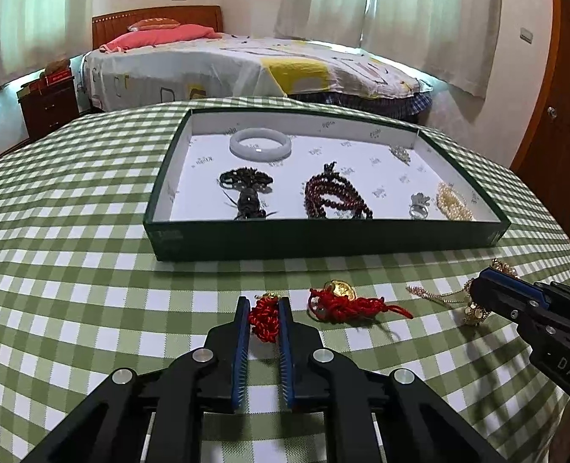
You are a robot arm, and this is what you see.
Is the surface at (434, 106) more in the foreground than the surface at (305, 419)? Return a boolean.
False
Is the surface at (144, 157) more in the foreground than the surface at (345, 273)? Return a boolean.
False
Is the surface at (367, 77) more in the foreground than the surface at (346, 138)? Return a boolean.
False
